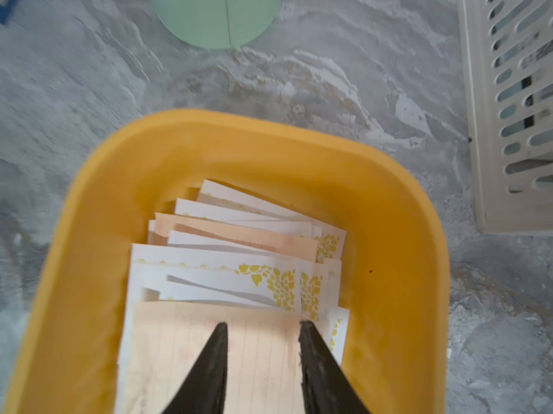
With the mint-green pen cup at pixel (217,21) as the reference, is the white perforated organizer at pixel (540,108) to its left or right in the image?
right

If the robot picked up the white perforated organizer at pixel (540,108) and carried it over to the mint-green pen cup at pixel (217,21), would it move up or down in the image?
up

